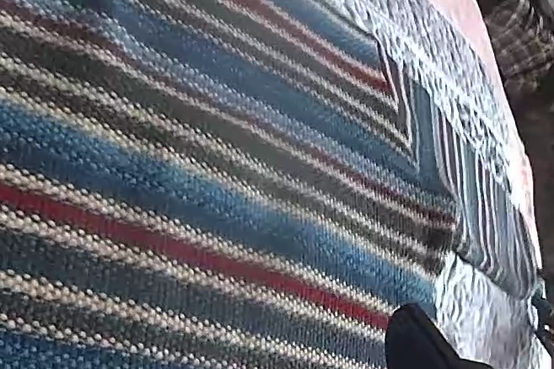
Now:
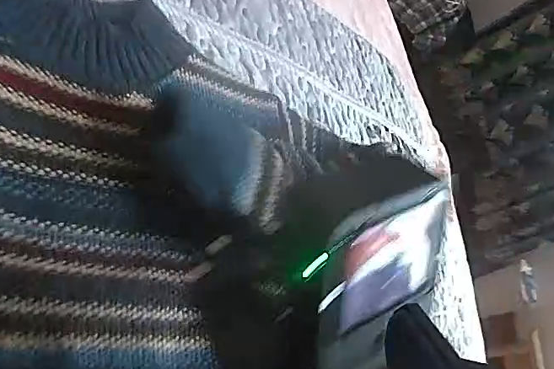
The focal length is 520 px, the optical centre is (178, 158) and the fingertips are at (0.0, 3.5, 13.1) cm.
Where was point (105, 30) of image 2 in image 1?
out of view
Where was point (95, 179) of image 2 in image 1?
[211, 37]
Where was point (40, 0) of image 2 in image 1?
out of view
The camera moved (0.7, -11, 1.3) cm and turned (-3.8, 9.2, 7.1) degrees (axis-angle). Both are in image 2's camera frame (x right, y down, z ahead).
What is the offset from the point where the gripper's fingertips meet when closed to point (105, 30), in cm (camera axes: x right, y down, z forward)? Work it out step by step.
Same point in image 1: out of view, so can't triangulate
Depth by eye: about 36.2 cm
Right of the camera: about -5.2 cm
Down from the camera: about -9.2 cm
Offset = (right, down, depth) - fingertips = (-5.2, -9.2, 36.2) - (0.0, 3.5, 13.1) = (-5.2, -12.7, 23.1) cm
Between the fingers? no
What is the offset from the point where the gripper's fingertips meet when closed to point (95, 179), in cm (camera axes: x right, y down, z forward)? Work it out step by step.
Same point in image 1: (211, 37)
Lens distortion: small
Without the rotation = (211, 37) rotated by (3.8, -9.2, -7.1) degrees = (110, 1)
Disparity in y = 1 - 179 = -178 px
Pixels from centre = 1 - 158 = -157 px
Depth = (focal length * move down - pixels from centre * move ahead) / disparity = (520 * (-11) - (-157) * 1.3) / (-178) = (-5720 - (-204.1)) / (-178) = -5515.9 / (-178) = 31.0 cm
Right of the camera = (x - centre x) * depth / focal length = (95 - 178) * 31.0 / 520 = -4.9 cm
Down from the camera = (y - centre y) * depth / focal length = (179 - 158) * 31.0 / 520 = 1.3 cm
Offset = (right, down, depth) - fingertips = (-4.9, 1.3, 31.0) - (0.0, 3.5, 13.1) = (-4.9, -2.2, 17.9) cm
Between the fingers? no
